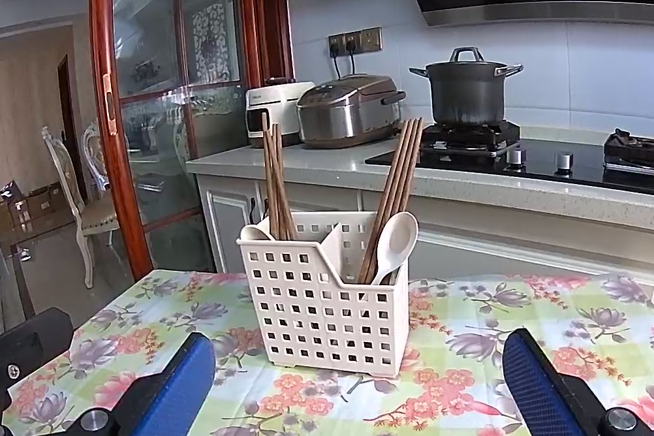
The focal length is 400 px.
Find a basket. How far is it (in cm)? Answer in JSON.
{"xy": [319, 320], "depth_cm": 37.1}
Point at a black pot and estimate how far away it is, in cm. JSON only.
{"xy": [464, 87], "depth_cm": 88.5}
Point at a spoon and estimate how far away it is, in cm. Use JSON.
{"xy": [399, 234], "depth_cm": 37.3}
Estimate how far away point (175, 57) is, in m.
1.378
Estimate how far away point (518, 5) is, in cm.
93.9
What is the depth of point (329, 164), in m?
0.975
